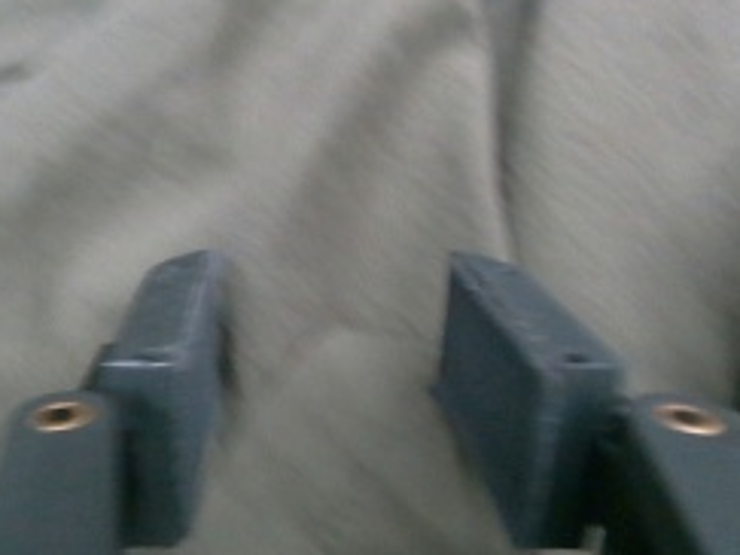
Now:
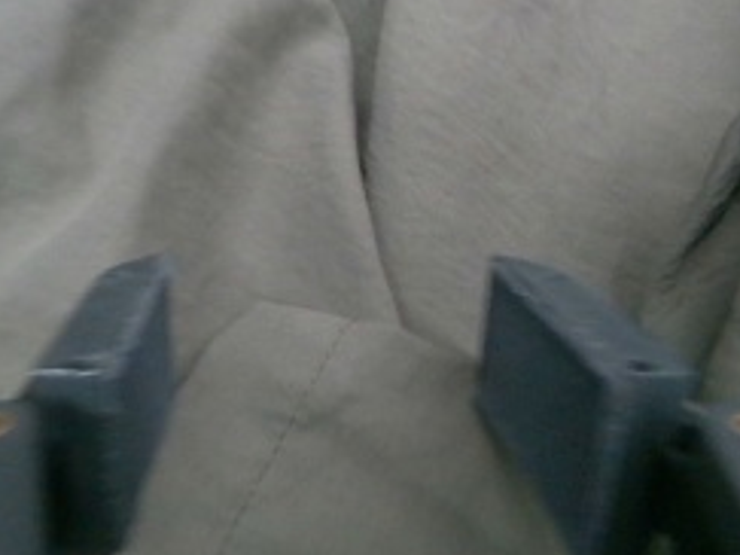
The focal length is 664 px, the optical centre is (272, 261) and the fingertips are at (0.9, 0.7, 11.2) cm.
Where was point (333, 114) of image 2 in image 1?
[471, 129]
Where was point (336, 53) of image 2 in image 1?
[475, 66]
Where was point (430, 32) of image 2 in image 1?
[583, 55]
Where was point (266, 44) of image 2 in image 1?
[415, 47]
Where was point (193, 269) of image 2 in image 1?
[320, 270]
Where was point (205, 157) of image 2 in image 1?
[352, 156]
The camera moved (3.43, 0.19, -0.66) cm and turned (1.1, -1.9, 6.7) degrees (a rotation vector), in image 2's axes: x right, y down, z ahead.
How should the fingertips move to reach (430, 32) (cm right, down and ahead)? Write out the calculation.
Match in image 1: (583, 55)
Lens distortion: small
With the camera's turn undone = (583, 55) rotated by (-1.1, 1.9, -6.7) degrees = (582, 29)
Shift in x = 582 − 430 = 152 px
Pixels from centre = 582 − 272 = 310 px
Depth = (focal length × move right − pixels from centre × move ahead) / shift = (664 × 3.43 − 310 × (-0.66)) / 152 = (2277.52 − (-204.6)) / 152 = 2482.12 / 152 = 16.3 cm
Right of the camera = (x − centre x) × depth / focal length = (430 − 272) × 16.3 / 664 = 3.9 cm
Down from the camera = (y − centre y) × depth / focal length = (32 − 261) × 16.3 / 664 = -5.6 cm
Offset = (right, down, depth) − fingertips = (3.9, -5.6, 16.3) − (0.9, 0.7, 11.2) = (3.0, -6.3, 5.1) cm
Between the fingers? no
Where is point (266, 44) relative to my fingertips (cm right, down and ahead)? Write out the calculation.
Match in image 1: (415, 47)
Lens distortion: small
With the camera's turn undone = (415, 47) rotated by (-1.1, 1.9, -6.7) degrees = (412, 43)
Shift in x = 412 − 266 = 146 px
Pixels from centre = 412 − 272 = 140 px
Depth = (focal length × move right − pixels from centre × move ahead) / shift = (664 × 3.43 − 140 × (-0.66)) / 146 = (2277.52 − (-92.4)) / 146 = 2369.92 / 146 = 16.2 cm
Right of the camera = (x − centre x) × depth / focal length = (266 − 272) × 16.2 / 664 = -0.1 cm
Down from the camera = (y − centre y) × depth / focal length = (44 − 261) × 16.2 / 664 = -5.3 cm
Offset = (right, down, depth) − fingertips = (-0.1, -5.3, 16.2) − (0.9, 0.7, 11.2) = (-1.0, -6.0, 5.0) cm
Between the fingers? no
